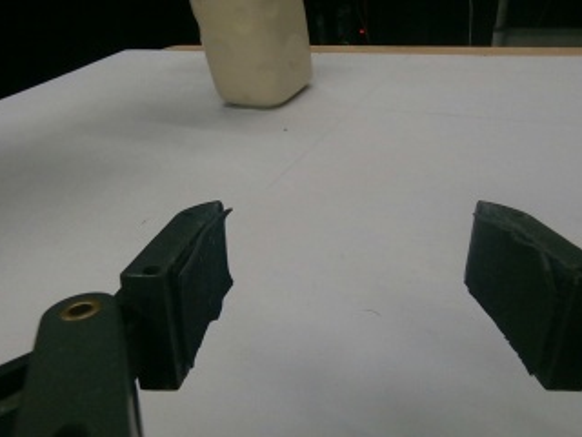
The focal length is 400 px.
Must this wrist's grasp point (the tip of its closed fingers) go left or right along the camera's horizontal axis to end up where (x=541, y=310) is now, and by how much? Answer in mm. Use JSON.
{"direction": "right", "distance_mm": 33}

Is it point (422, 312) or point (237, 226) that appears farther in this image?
point (237, 226)

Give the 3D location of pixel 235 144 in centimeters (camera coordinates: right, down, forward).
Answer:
(-4.4, -5.9, 32.2)

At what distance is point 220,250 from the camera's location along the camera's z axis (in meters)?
0.099

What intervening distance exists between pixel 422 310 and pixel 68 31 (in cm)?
94.1

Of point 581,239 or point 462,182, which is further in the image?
point 462,182

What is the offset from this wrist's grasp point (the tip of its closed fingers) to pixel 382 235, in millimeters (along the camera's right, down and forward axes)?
(33, 1, 94)

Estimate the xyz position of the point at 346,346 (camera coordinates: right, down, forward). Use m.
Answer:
(0.023, 0.052, 0.159)

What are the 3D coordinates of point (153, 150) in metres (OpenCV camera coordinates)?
(-0.116, -0.058, 0.343)

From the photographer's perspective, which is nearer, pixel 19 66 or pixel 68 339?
pixel 68 339

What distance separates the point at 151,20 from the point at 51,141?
2.292 feet

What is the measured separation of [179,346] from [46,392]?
26 millimetres

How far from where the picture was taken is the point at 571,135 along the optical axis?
0.245 meters

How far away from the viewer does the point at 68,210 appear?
285 mm

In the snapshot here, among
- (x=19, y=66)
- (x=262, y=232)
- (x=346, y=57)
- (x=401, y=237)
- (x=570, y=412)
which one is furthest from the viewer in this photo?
(x=19, y=66)

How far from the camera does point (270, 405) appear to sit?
0.146 metres

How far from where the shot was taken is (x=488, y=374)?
0.139m

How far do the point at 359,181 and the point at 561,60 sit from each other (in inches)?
9.83

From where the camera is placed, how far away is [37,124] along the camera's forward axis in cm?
45.2

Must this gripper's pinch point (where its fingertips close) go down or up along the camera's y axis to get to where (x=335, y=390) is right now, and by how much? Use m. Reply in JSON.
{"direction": "down", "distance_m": 0.055}

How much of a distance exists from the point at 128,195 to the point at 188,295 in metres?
0.230

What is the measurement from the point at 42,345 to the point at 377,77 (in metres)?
0.385

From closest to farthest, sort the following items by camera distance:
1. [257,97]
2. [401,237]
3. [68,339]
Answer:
1. [68,339]
2. [401,237]
3. [257,97]

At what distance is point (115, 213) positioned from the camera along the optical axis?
10.68 inches

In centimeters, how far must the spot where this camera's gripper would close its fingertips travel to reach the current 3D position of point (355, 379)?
6.4

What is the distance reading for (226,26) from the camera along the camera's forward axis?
13.02 inches

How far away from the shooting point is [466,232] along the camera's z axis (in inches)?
7.74
